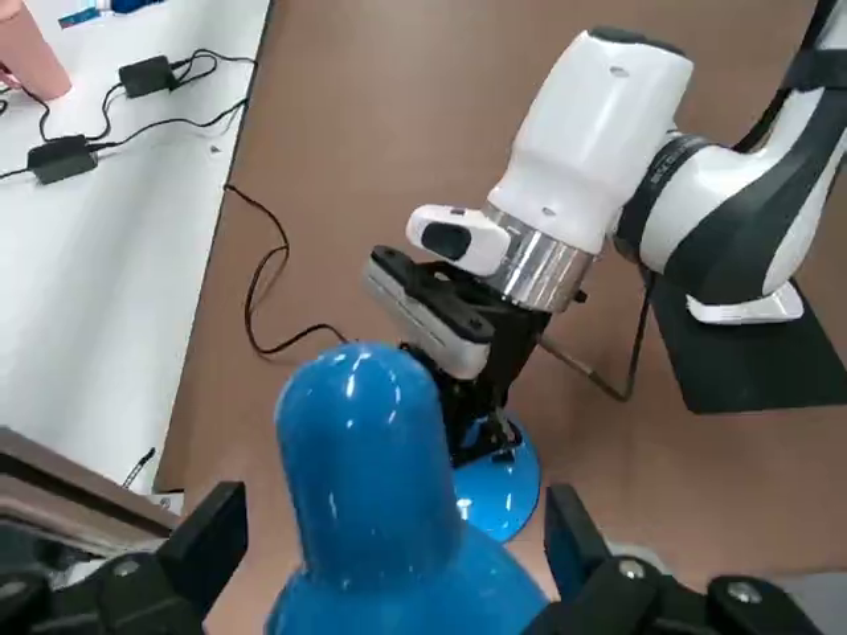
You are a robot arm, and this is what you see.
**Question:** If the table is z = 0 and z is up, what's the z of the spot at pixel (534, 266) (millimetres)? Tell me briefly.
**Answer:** Its height is 213mm.

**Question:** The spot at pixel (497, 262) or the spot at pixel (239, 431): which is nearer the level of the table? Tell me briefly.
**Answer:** It's the spot at pixel (239, 431).

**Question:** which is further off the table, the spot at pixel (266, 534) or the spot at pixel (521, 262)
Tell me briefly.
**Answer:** It's the spot at pixel (521, 262).

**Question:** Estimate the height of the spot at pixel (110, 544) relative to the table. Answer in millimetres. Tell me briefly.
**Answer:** Its height is 88mm.

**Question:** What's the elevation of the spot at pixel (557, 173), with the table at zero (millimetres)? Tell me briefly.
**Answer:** Its height is 259mm.

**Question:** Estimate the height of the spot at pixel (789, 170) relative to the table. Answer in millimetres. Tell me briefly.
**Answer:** Its height is 254mm.

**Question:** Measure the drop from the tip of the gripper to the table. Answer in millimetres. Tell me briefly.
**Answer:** The drop is 319mm.

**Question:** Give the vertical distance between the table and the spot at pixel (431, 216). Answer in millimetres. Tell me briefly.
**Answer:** It's 232mm up.

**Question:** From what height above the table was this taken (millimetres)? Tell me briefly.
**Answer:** The camera is at 475mm.

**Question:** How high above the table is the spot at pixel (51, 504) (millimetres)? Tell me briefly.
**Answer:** Its height is 164mm.

